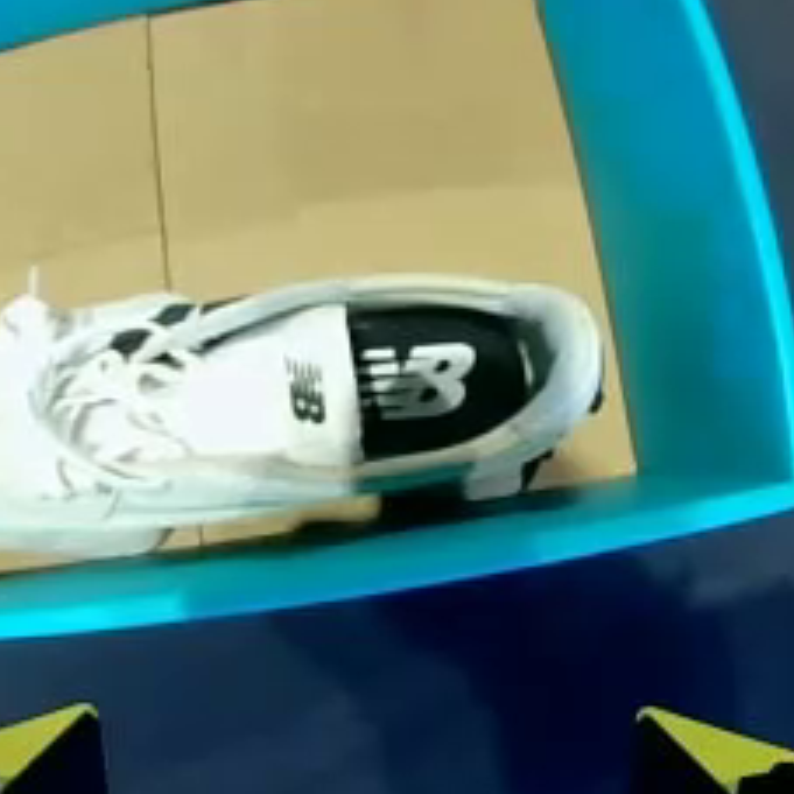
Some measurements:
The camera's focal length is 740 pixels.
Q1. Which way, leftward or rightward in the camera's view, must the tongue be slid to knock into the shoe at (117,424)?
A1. leftward

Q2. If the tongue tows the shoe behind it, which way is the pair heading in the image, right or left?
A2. right

